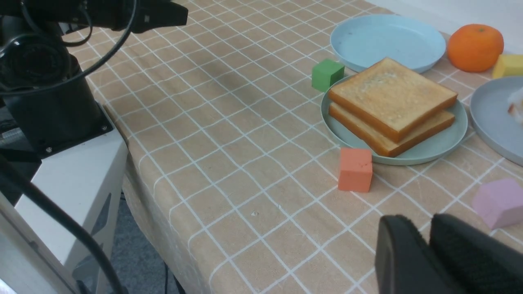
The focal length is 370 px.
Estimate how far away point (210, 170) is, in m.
0.46
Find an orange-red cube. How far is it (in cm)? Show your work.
Pixel: (355, 169)
Endpoints: (354, 191), (357, 148)
Span in the image = √((357 − 354)² + (191 − 148)²) = 43 px
Real span ≈ 4.9 cm
Depth = focal length × real span ÷ span in the image = 370 × 4.9 ÷ 43 = 42.2 cm
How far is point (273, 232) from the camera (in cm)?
39.3
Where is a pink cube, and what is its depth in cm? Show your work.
Pixel: (498, 202)
Endpoints: (493, 181), (505, 226)
Span in the image = √((505 − 493)² + (226 − 181)²) = 47 px
Real span ≈ 4.7 cm
Depth = focal length × real span ÷ span in the image = 370 × 4.7 ÷ 47 = 37.0 cm
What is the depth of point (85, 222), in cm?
45.9
